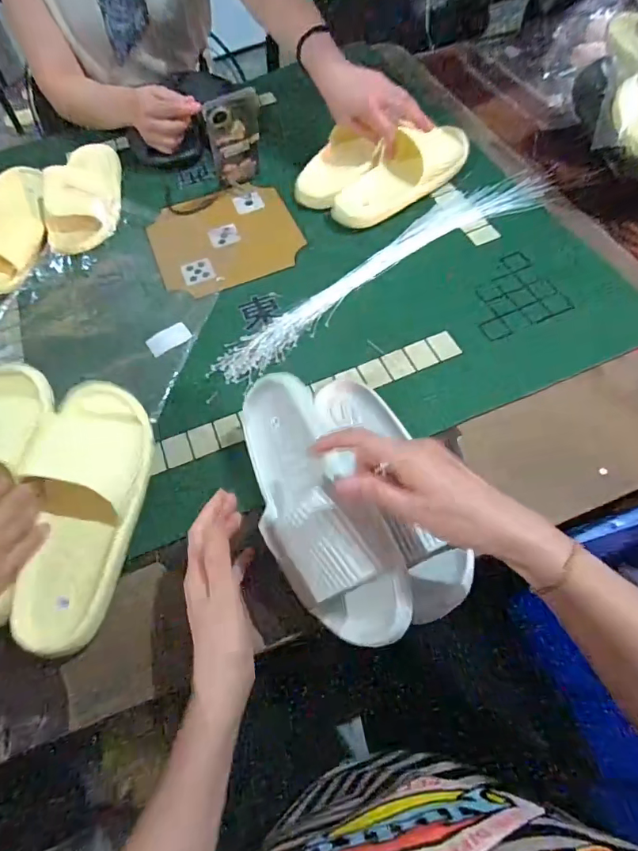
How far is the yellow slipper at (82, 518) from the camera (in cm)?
44.1
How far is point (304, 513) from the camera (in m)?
0.38
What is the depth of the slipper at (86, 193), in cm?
74.6
